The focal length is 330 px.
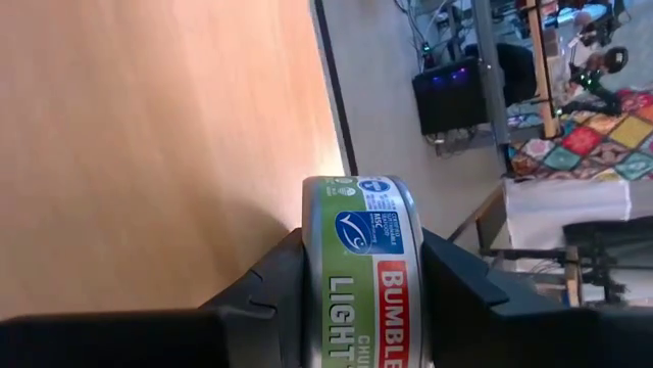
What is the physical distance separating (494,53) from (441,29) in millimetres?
718

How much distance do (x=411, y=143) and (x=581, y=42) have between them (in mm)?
2312

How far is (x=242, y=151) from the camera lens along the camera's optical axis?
5.43 inches

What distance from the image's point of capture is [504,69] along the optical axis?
271.6cm

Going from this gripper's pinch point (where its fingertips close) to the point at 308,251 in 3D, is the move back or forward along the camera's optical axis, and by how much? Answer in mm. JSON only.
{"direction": "back", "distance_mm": 23}

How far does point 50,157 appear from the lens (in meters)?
0.09

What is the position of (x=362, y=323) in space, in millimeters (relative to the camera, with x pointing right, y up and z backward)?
(8, -33, -80)

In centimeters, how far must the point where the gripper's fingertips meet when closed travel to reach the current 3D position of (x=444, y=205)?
281.4

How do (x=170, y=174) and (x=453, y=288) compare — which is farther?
(x=170, y=174)

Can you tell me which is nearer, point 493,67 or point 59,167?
point 59,167

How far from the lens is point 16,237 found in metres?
0.08

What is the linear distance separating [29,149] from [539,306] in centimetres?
12.2

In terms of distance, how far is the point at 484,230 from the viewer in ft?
11.52

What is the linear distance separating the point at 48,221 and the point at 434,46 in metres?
3.21

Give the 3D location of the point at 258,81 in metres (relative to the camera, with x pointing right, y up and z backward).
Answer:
(-0.033, 0.047, -0.148)

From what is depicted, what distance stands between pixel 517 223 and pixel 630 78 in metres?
1.98

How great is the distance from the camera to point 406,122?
2.37m

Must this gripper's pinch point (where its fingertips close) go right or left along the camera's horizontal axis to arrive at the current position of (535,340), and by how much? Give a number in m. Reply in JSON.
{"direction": "right", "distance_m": 0.019}

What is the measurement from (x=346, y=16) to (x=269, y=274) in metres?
2.08

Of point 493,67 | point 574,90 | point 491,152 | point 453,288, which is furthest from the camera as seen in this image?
point 491,152

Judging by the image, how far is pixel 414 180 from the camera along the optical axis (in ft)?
7.80

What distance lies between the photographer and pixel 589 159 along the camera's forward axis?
153.52 inches

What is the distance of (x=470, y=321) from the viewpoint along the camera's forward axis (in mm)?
65

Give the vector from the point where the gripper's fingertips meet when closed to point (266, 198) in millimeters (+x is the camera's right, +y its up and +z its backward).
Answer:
(-39, 13, -36)

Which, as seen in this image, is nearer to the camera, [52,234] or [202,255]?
[52,234]

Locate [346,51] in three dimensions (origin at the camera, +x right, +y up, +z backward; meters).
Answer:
(0.085, 0.751, -1.863)

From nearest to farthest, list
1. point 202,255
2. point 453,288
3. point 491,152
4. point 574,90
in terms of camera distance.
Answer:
1. point 453,288
2. point 202,255
3. point 574,90
4. point 491,152
